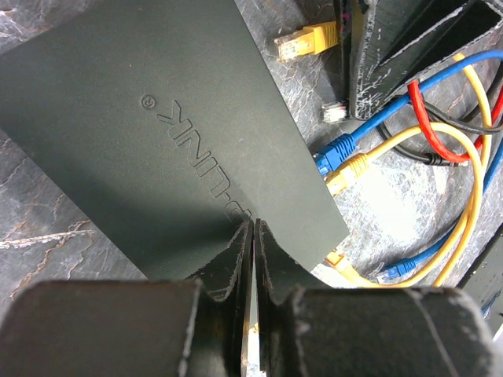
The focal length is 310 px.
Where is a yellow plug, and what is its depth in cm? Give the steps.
Position in the image: (313, 39)
Edges: (304, 27), (309, 53)
Size in the image = sqrt((309 - 304)^2 + (53 - 27)^2) = 26 px
Physical size: about 1.4 cm
Distance = focal length * physical size / size in the image = 310 * 1.4 / 26 = 16.7 cm
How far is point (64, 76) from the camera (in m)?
0.105
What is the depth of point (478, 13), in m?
0.129
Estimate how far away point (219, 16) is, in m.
0.124
